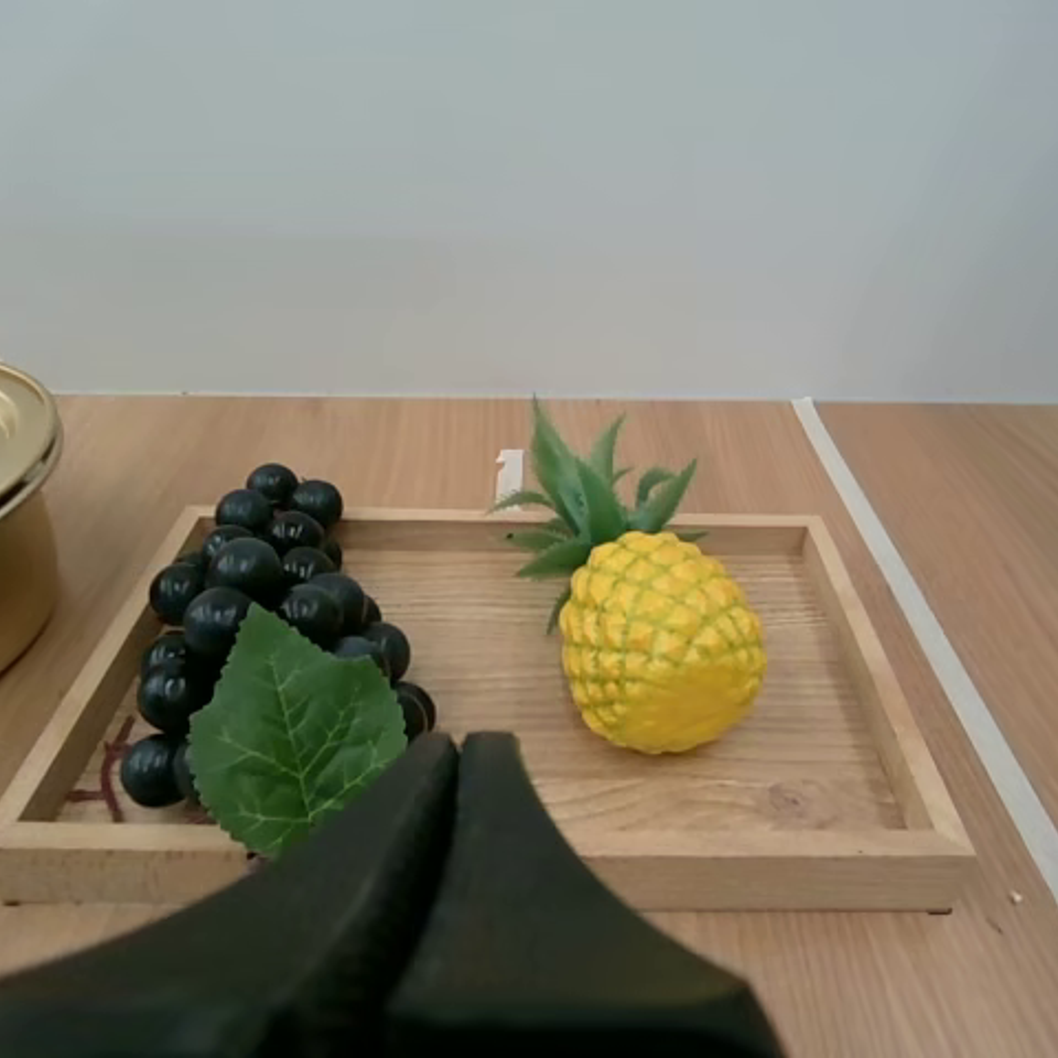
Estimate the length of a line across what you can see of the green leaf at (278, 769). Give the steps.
Physical span ~ 5.0 cm
Endpoints: (239, 842), (339, 658)
Apparent span = sqrt((339 - 239)**2 + (842 - 658)**2) = 209 px
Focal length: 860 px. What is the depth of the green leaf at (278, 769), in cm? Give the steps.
Depth = focal length * physical span / apparent span = 860 * 5.0 / 209 = 20.6 cm
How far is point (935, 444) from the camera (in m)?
0.452
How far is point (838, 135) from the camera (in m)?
0.409
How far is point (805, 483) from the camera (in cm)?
41.8
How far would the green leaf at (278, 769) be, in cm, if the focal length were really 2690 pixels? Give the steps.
Depth = focal length * physical span / apparent span = 2690 * 5.0 / 209 = 64.4 cm
